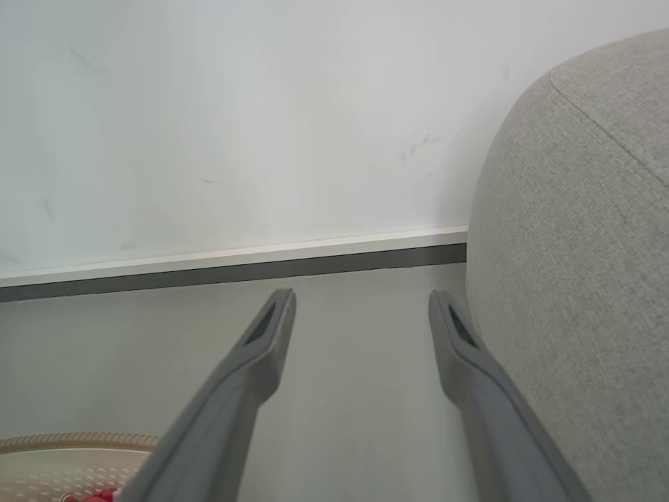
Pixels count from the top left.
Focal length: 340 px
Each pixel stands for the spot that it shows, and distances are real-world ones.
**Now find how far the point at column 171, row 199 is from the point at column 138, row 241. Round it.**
Best guess: 0.12 m.

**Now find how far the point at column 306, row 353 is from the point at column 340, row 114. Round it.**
Best guess: 0.31 m.

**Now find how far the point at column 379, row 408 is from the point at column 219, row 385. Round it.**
Best guess: 0.36 m.

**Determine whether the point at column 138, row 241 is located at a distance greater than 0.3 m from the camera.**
yes

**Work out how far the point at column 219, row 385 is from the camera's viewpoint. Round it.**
It's 0.07 m away.

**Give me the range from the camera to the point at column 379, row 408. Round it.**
It's 0.39 m away.

